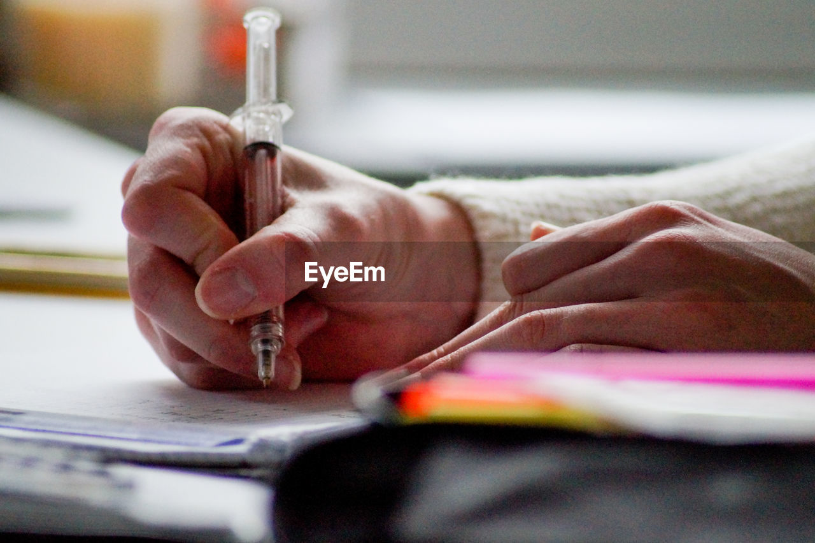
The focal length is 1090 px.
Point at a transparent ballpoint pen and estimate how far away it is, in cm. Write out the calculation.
Position in the image: (262, 164)
Endpoints: (262, 7), (265, 385)
Apparent size = sqrt((265 - 262)^2 + (385 - 7)^2) = 378 px
True size ≈ 12.3 cm
Depth = focal length * true size / apparent size = 1090 * 12.3 / 378 = 35.5 cm
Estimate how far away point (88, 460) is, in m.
0.237
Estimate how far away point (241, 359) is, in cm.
33.9
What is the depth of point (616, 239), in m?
0.328
